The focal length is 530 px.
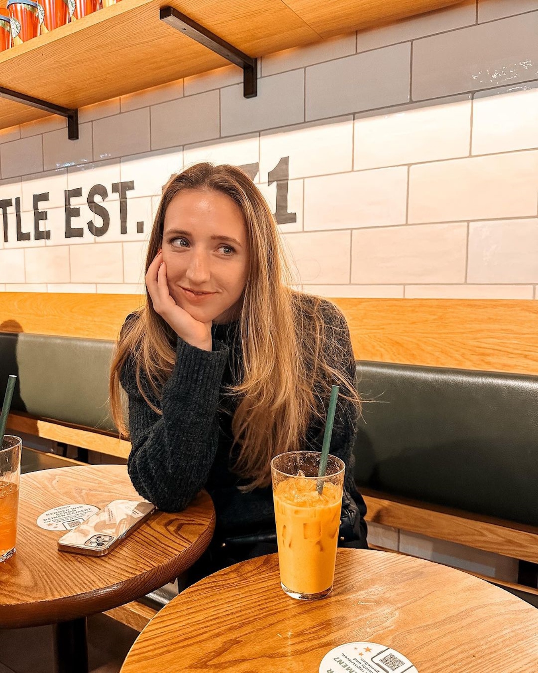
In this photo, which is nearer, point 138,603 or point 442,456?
point 442,456

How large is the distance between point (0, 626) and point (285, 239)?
1.54 m

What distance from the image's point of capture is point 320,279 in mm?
1937

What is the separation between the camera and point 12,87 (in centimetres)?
237

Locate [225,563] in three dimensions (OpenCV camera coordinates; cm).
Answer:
(-10, 53, 122)

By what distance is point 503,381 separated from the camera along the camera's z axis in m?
1.41

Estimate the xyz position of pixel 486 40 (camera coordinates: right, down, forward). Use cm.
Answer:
(65, -88, 156)

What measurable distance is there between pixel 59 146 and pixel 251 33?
1.35m

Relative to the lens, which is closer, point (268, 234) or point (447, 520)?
point (268, 234)

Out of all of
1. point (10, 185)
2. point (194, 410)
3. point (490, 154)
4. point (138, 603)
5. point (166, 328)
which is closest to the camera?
point (194, 410)

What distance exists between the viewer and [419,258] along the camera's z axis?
1.72 m

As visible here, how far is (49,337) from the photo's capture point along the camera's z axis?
2498 mm

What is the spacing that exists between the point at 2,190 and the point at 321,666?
3.06 m

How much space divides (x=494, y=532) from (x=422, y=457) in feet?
0.87

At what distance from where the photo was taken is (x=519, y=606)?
0.72 m

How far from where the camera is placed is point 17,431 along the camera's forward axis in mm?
2754

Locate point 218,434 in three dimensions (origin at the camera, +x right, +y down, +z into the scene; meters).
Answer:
(-0.12, 0.23, 1.22)

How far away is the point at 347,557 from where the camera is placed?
874 millimetres

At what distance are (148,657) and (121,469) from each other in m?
0.80

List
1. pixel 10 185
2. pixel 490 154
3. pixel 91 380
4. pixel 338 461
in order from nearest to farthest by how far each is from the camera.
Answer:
pixel 338 461
pixel 490 154
pixel 91 380
pixel 10 185

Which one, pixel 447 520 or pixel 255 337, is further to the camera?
pixel 447 520

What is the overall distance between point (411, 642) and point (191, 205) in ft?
3.09

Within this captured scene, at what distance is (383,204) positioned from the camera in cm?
178
